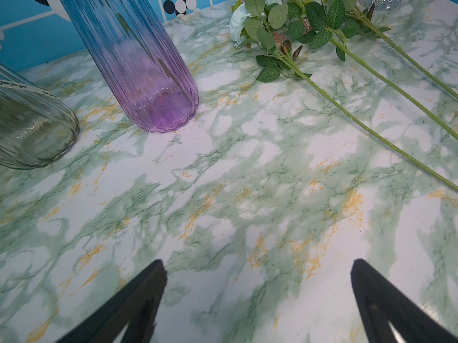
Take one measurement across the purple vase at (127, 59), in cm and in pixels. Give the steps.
Physical span: about 8.7 cm
Opposite edges: (102, 74), (168, 36)
Apparent span = sqrt((168 - 102)^2 + (74 - 36)^2) = 76 px
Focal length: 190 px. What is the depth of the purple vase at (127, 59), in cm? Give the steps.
Depth = focal length * physical span / apparent span = 190 * 8.7 / 76 = 21.7 cm
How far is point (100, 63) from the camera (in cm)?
21.6
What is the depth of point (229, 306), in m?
0.186
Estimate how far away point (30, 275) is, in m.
0.206
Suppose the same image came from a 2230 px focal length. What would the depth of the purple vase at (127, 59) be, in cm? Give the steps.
Depth = focal length * physical span / apparent span = 2230 * 8.7 / 76 = 255.3 cm
